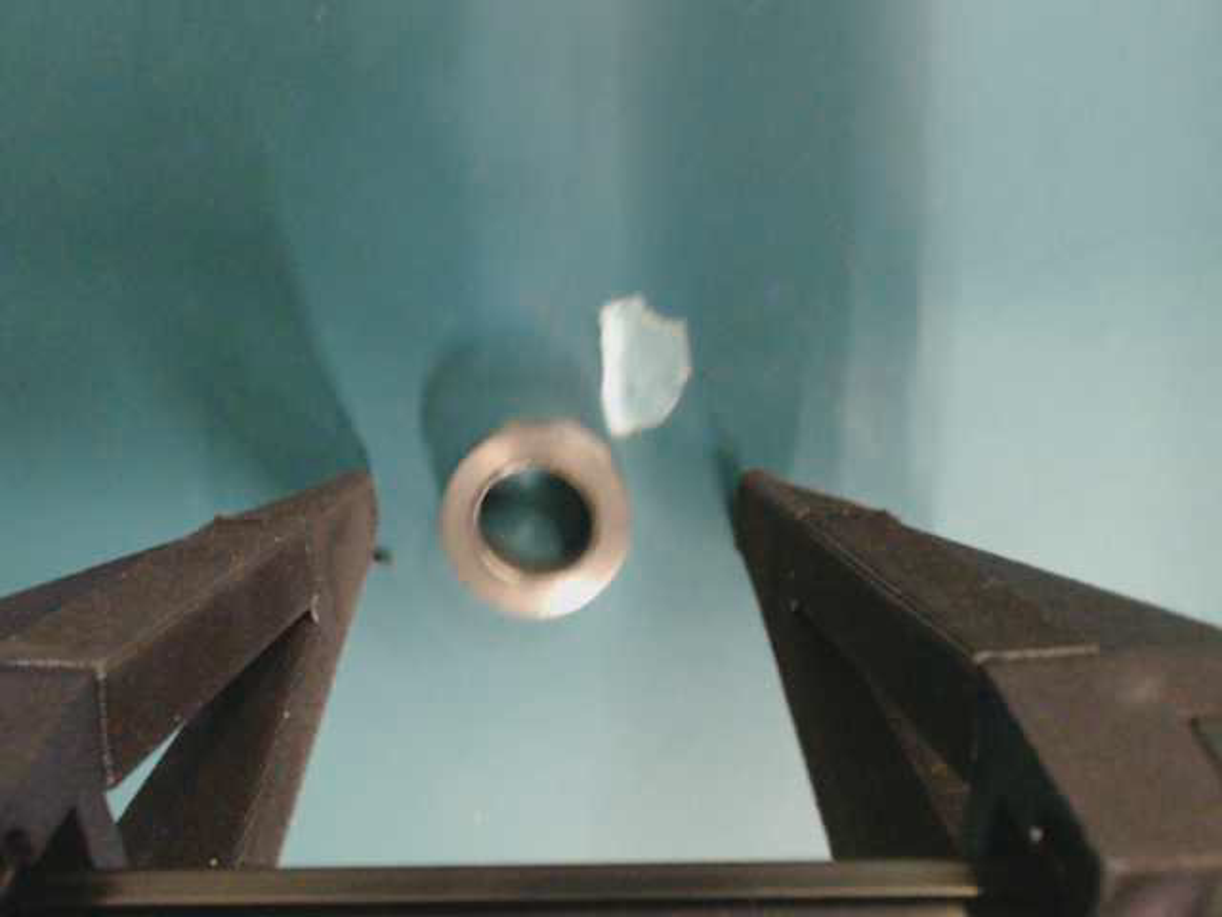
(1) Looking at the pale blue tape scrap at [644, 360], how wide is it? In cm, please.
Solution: 1 cm
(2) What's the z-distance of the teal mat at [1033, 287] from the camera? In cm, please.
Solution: 15 cm
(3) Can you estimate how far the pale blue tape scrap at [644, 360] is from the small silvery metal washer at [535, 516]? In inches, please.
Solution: 1 in
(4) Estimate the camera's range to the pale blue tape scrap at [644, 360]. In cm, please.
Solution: 15 cm
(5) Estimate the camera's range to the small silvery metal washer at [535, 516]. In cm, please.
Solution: 16 cm
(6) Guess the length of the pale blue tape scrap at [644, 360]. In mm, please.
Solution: 17 mm
